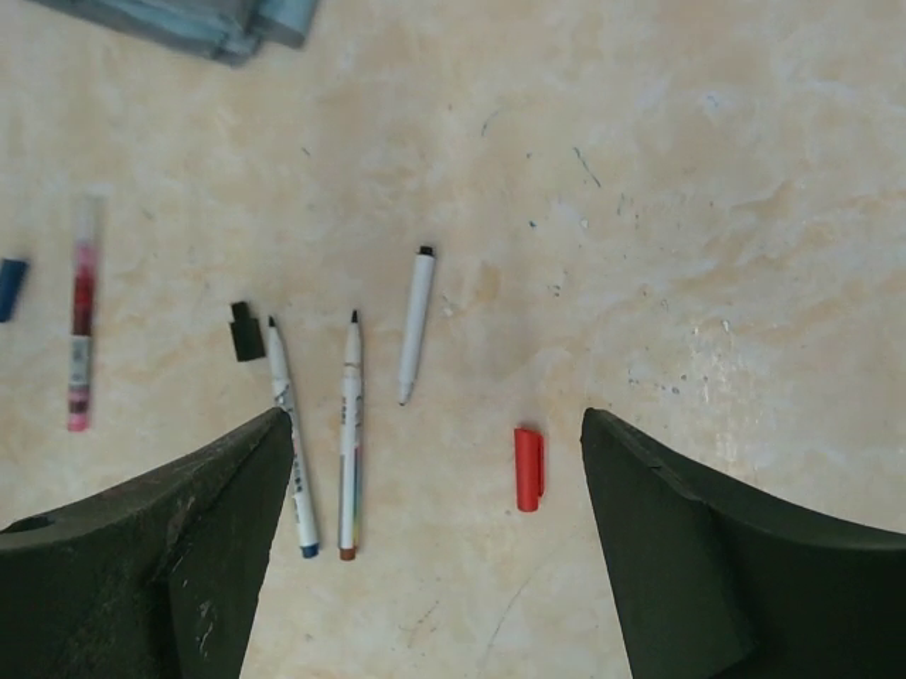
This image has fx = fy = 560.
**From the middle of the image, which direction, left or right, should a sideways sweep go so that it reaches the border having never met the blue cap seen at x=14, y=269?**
Right.

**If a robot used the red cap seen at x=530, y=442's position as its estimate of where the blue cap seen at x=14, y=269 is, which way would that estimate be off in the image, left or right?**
Right.

